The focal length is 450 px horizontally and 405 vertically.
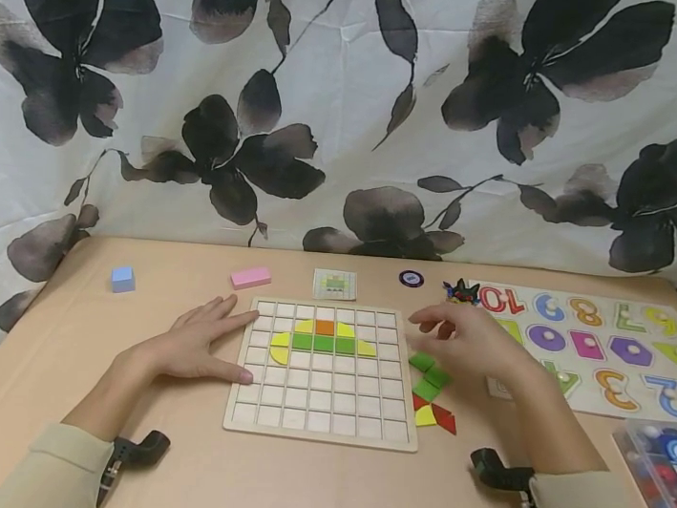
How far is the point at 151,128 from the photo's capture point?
581 mm

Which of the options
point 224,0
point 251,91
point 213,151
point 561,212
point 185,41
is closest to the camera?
point 224,0

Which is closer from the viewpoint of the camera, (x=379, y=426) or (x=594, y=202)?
(x=379, y=426)

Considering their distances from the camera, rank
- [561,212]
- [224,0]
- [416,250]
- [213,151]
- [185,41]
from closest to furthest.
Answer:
1. [224,0]
2. [185,41]
3. [213,151]
4. [561,212]
5. [416,250]

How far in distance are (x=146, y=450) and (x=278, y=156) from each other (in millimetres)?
438

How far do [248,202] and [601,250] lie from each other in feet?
1.816

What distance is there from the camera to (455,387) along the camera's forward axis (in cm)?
60.2

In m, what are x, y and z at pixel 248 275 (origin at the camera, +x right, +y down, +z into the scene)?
(-0.146, 0.039, 0.706)

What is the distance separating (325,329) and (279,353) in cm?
8.0

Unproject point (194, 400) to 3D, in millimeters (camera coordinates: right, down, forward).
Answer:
(-176, 198, 532)

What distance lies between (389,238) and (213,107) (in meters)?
0.359

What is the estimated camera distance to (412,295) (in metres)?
0.718

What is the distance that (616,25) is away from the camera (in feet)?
1.742

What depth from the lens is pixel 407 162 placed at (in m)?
0.653

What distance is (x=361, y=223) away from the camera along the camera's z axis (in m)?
0.740

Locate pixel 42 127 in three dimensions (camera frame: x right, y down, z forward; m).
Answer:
(-0.360, -0.172, 0.492)

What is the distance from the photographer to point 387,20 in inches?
20.06

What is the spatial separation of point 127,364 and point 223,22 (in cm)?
44.3

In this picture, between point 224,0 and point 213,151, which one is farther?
point 213,151

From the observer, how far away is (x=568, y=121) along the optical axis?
603 millimetres

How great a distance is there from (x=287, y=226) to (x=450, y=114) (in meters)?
0.308

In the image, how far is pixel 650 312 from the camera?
753mm

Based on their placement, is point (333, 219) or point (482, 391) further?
point (333, 219)
